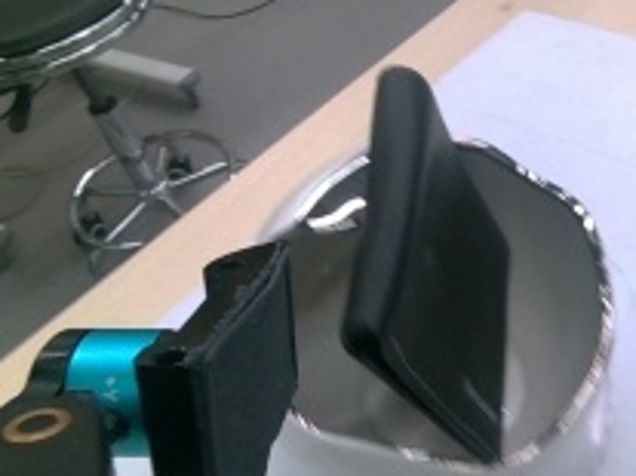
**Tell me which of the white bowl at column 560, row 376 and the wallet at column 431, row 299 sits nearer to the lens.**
wallet

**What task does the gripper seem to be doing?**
It seems to be putting a flat black object into a round container or taking it out.

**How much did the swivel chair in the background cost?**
I can't tell the chair's price from a photo.

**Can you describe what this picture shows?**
A flat black object that looks like a wallet is in or just above a round container with a shiny silvery rim on a light wooden table, with a black and teal gripper in front and a wheeled chair on the grey floor behind.

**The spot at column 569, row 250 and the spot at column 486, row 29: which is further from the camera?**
spot at column 486, row 29

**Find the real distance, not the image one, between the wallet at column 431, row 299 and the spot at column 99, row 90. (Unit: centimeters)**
105.8

